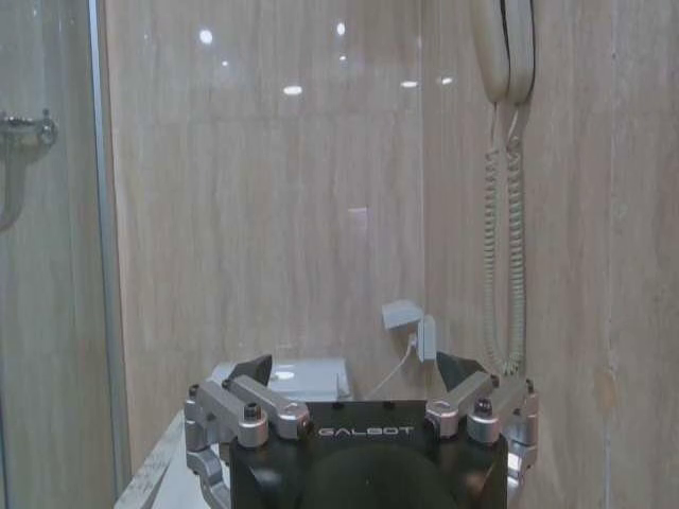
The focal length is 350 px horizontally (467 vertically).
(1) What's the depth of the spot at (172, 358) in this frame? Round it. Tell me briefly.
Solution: The depth of the spot at (172, 358) is 116 centimetres.
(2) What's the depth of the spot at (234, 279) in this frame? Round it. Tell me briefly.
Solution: The depth of the spot at (234, 279) is 116 centimetres.
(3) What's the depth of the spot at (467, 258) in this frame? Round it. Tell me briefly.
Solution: The depth of the spot at (467, 258) is 74 centimetres.
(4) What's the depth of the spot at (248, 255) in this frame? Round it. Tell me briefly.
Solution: The depth of the spot at (248, 255) is 115 centimetres.
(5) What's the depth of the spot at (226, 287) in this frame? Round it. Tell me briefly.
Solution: The depth of the spot at (226, 287) is 116 centimetres.
